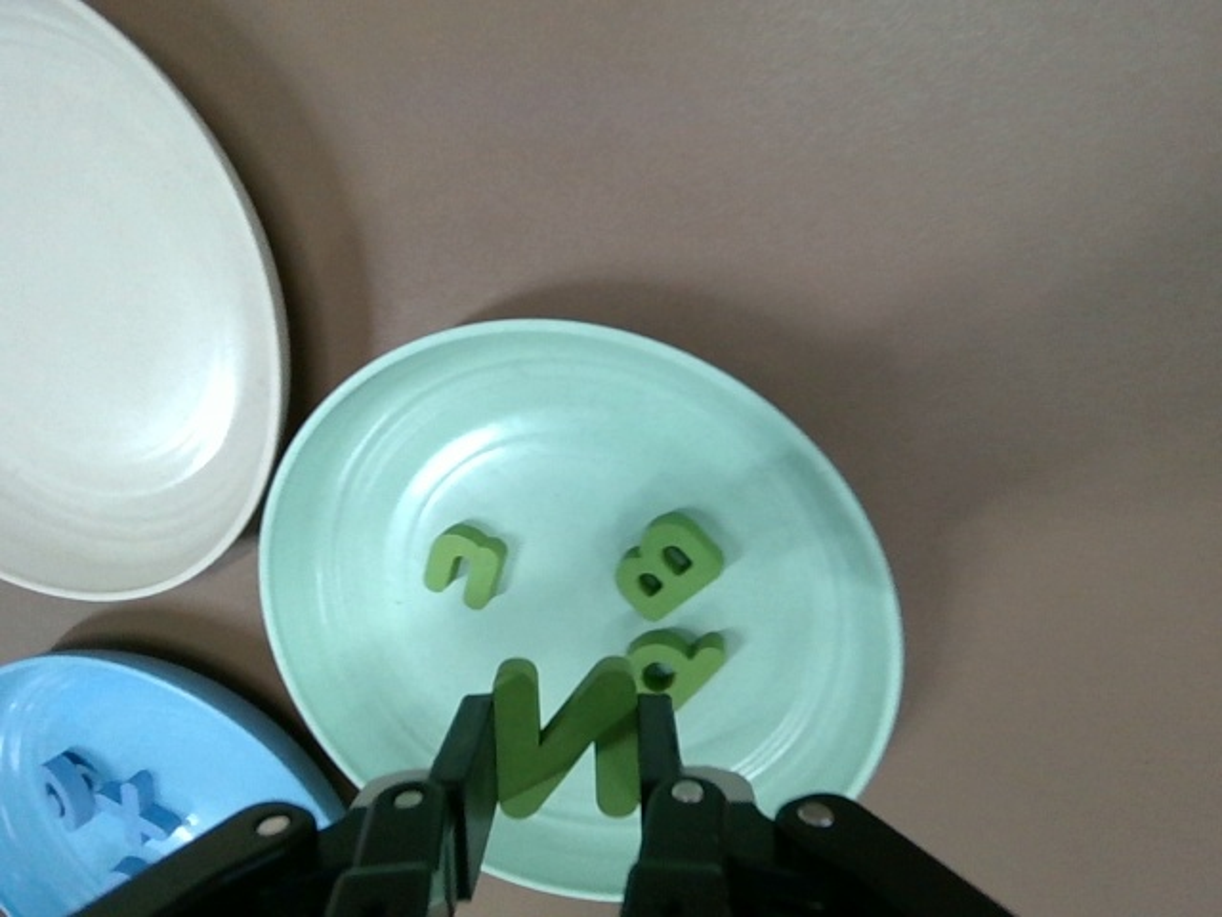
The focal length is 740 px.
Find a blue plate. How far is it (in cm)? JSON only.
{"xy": [128, 753], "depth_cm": 32.3}
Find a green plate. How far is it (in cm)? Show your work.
Pixel: (545, 434)
Opposite edges: (262, 539), (890, 583)
Span in the image = sqrt((890 - 262)**2 + (583 - 539)**2) = 630 px
Actual span ~ 19.1 cm
Depth = focal length * actual span / span in the image = 740 * 19.1 / 630 = 22.4 cm
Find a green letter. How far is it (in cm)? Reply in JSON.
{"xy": [596, 717], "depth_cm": 14.7}
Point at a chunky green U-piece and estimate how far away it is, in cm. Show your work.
Pixel: (461, 543)
Opposite edges: (432, 549), (499, 578)
Span in the image = sqrt((499 - 432)**2 + (578 - 549)**2) = 73 px
Actual span ~ 2.4 cm
Depth = focal length * actual span / span in the image = 740 * 2.4 / 73 = 24.3 cm
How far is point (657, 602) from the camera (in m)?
0.228
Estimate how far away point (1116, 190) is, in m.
0.177
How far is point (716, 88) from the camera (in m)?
0.189
